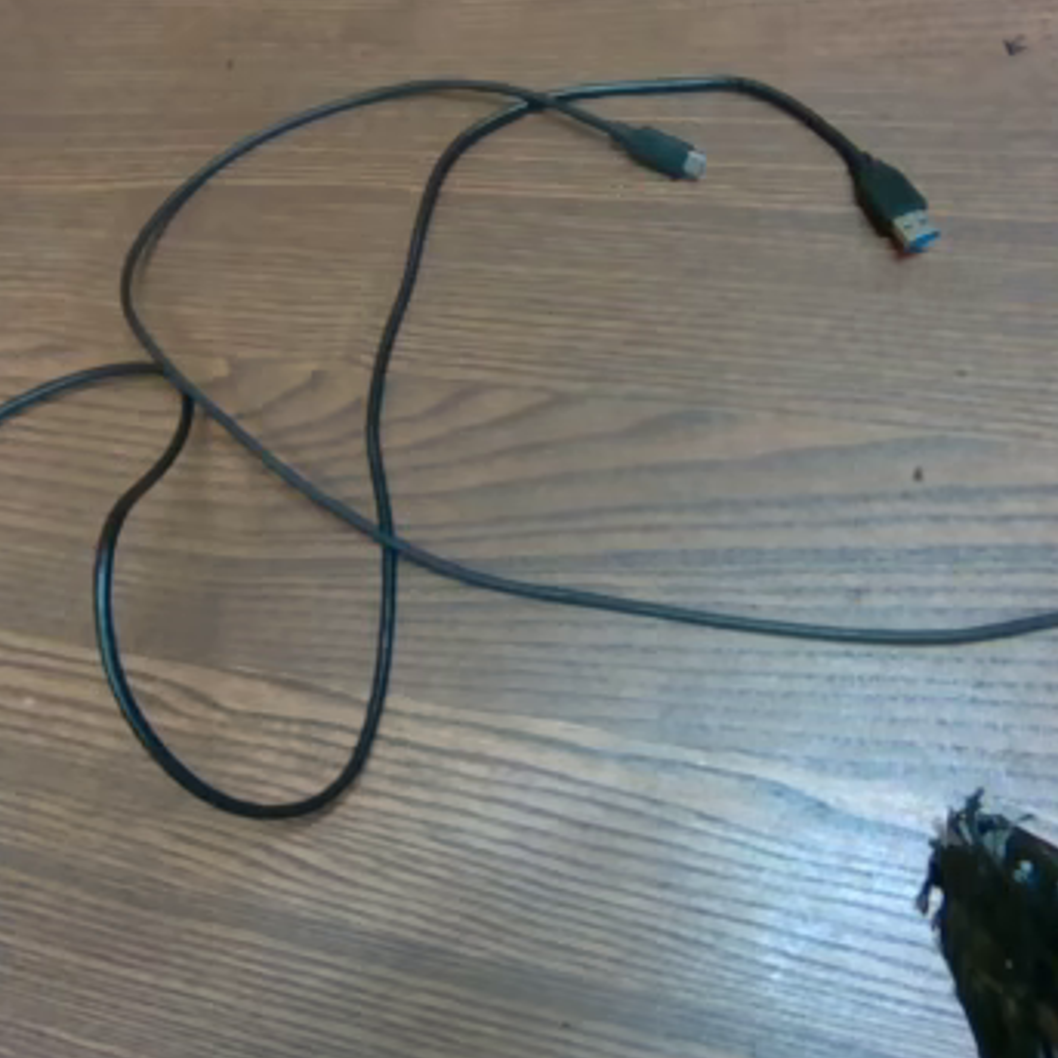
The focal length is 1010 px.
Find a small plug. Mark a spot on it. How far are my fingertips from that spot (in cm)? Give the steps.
Where the fingertips would meet: pixel (454, 869), depth ≈ 9.5 cm
Small plug: pixel (661, 152), depth ≈ 39.9 cm
Ahead = object depth - fingertip depth = 39.9 - 9.5 = 30.4 cm
Right of the fingertips ≈ 8.0 cm
Down from the fingertips ≈ -17.8 cm
Distance = sqrt(ahead^2 + right^2 + down^2) = sqrt(30.4^2 + 8.0^2 + (-17.8)^2) = 36.1 cm
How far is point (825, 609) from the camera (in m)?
0.321
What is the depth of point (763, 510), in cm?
33.8
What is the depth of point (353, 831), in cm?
31.6
